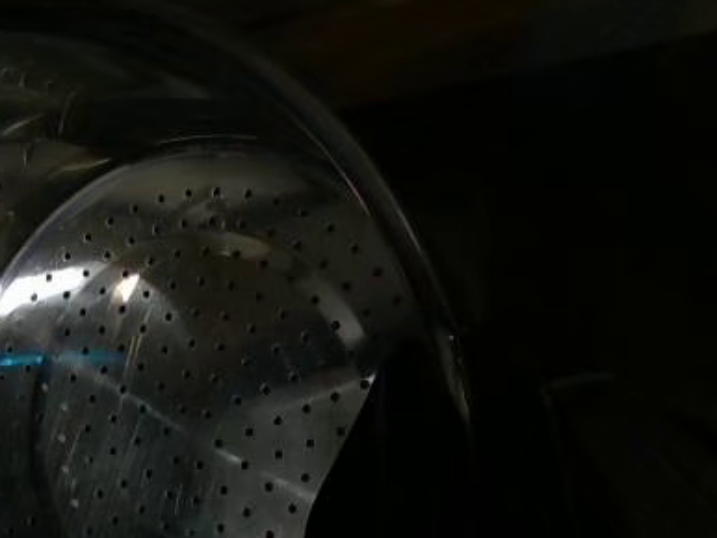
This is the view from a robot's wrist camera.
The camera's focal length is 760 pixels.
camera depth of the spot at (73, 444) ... 18cm
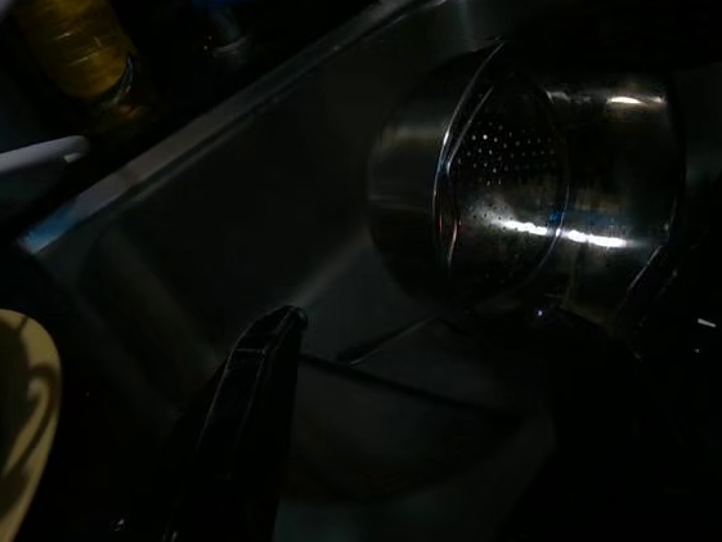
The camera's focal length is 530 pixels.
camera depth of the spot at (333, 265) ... 54cm
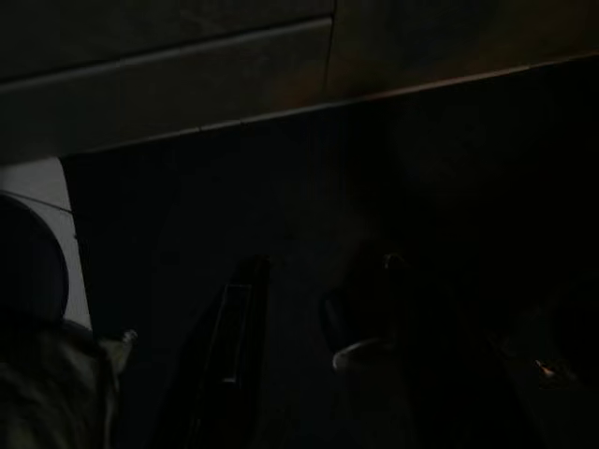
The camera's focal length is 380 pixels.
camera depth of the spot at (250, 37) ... 36cm
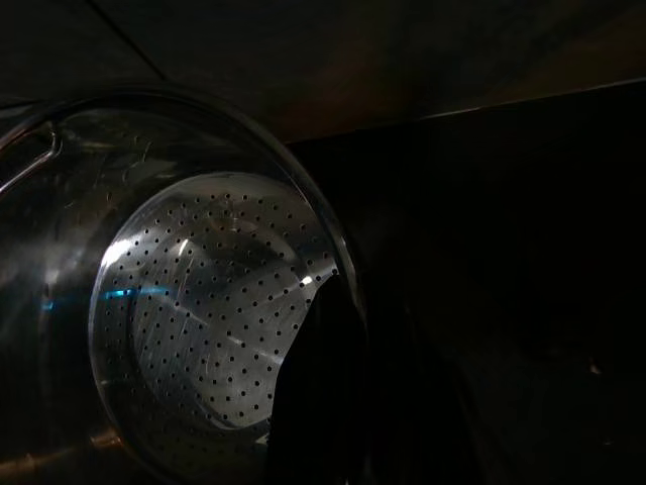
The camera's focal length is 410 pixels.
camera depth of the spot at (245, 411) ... 16cm
